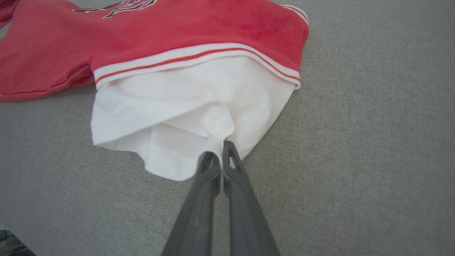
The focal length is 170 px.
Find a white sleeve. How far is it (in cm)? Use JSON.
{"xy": [185, 103], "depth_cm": 10.3}
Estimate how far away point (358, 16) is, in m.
0.187
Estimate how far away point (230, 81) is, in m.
0.116
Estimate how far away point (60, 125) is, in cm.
16.5
